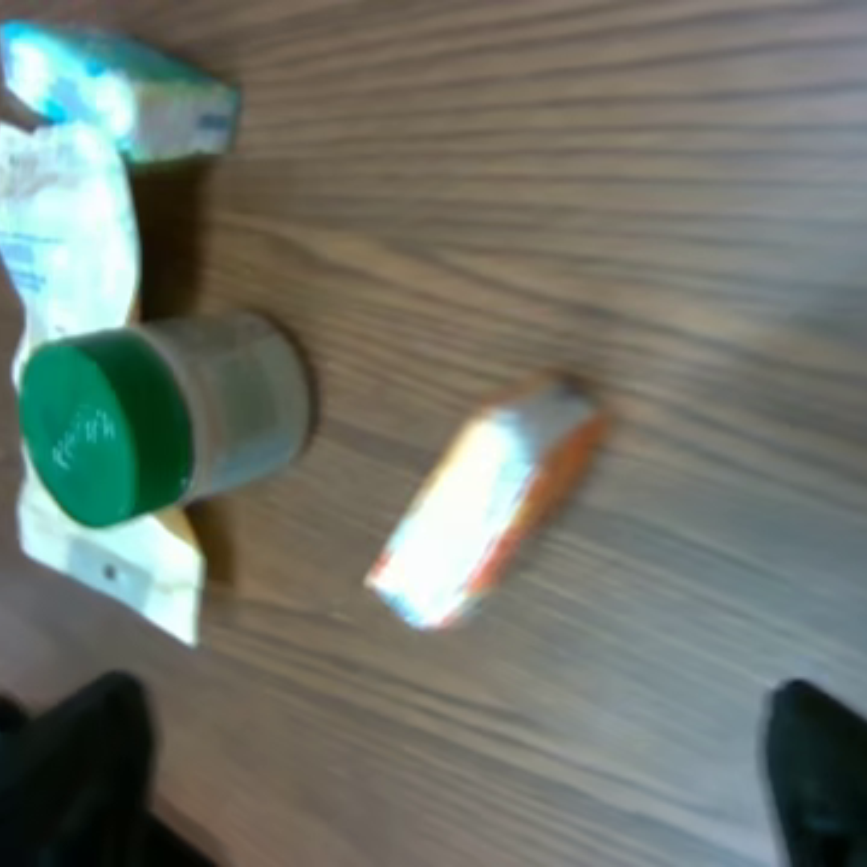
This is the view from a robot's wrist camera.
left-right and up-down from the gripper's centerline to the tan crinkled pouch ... 6.4 in left, then 1.0 in up
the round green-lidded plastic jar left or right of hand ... Left
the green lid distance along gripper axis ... 6.1 in
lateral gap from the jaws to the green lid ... 4.7 in left
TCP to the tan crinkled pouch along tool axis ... 9.5 in
